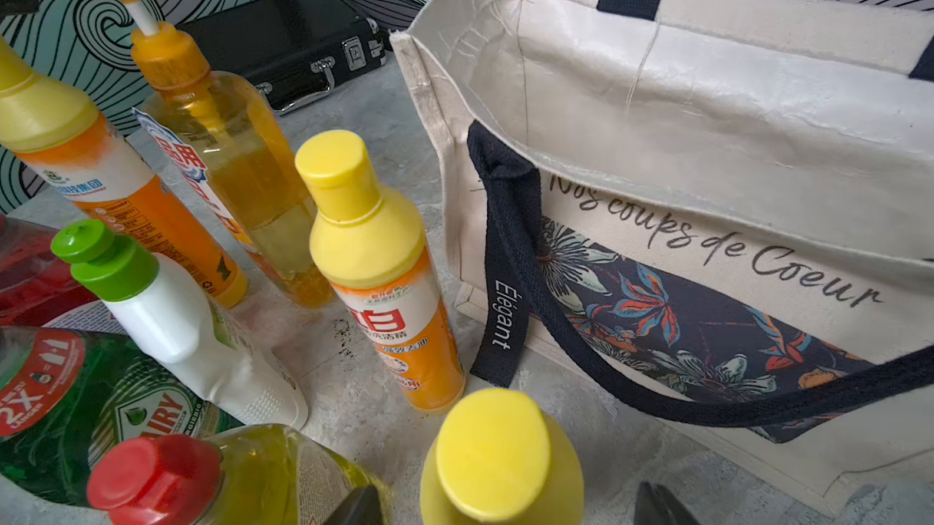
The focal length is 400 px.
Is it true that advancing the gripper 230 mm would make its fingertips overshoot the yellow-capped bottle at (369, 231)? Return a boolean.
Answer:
True
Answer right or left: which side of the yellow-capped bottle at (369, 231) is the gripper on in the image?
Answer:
right
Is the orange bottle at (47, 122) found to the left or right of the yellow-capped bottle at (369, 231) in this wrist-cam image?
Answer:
left
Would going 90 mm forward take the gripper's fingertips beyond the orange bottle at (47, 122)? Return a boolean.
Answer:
False
